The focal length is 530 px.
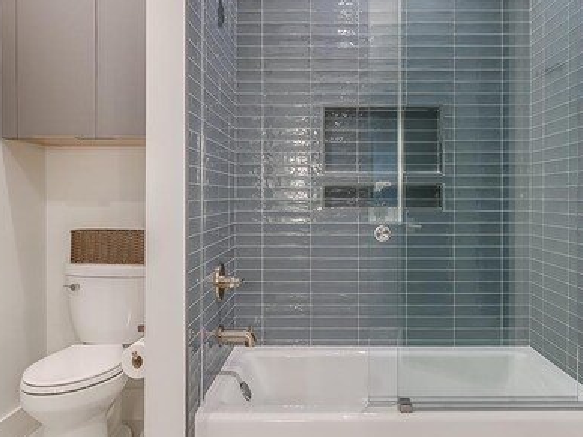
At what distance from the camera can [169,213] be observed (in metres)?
1.81

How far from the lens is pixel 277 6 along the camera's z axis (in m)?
2.65

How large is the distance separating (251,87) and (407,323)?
1403 millimetres

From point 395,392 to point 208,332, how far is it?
2.47ft

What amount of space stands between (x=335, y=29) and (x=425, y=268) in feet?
4.33

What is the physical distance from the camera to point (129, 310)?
249 cm

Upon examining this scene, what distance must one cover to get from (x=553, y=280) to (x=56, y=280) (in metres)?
2.30

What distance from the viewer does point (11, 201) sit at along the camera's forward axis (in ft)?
8.21

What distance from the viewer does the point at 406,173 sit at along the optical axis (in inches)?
78.4

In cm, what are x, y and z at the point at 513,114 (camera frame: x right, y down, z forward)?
(83, -39, 192)

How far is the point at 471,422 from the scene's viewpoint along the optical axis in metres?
1.79

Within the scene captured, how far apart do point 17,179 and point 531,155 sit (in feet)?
7.31

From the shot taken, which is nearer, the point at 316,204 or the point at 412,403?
the point at 412,403

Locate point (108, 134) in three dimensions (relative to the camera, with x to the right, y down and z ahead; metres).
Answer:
(-0.78, -0.37, 2.38)

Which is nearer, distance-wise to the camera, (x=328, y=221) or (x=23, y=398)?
(x=23, y=398)

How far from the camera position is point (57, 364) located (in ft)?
7.12

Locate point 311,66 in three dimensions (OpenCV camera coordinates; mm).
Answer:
(105, -755, 2634)

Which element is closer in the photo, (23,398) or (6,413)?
(23,398)

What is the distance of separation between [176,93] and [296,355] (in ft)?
4.50

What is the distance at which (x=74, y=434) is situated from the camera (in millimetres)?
2078

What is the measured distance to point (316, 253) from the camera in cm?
269
